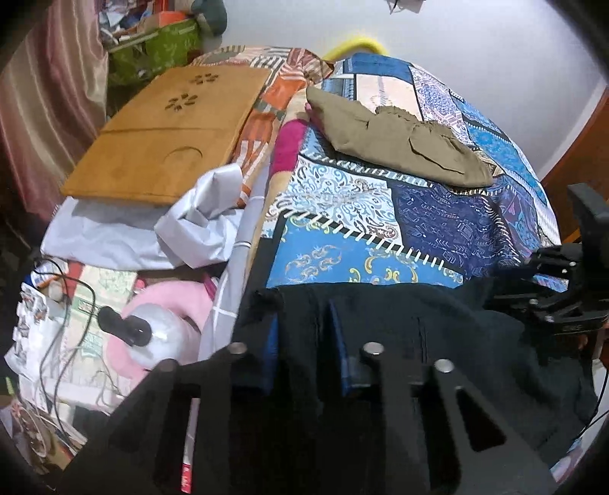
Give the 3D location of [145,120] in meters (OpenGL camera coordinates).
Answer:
(-0.319, 0.251, -0.337)

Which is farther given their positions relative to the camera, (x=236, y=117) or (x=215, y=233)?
(x=236, y=117)

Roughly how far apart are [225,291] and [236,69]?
612 millimetres

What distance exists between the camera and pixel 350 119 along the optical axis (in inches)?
12.14

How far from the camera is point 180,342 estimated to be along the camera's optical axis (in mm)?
192

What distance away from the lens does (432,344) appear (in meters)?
0.12

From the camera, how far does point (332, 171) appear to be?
0.28 meters

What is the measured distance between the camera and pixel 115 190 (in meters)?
0.26

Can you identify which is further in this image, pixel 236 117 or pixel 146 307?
pixel 236 117

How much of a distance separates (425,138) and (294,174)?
10.35 inches

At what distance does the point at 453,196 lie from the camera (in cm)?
31.4

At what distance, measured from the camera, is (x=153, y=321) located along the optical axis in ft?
0.58

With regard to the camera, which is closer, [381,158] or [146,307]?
[146,307]

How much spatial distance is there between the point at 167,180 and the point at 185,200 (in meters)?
0.10

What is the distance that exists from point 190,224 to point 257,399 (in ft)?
0.72

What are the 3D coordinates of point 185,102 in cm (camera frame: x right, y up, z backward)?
(-25.2, 30.4, -37.9)

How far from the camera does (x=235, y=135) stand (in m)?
0.35

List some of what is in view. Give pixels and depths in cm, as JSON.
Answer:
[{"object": "wooden tray", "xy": [166, 134], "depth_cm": 32.7}, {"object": "pink cushion", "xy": [166, 294], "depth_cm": 26.1}, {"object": "quilted bed", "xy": [381, 213], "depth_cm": 22.7}]
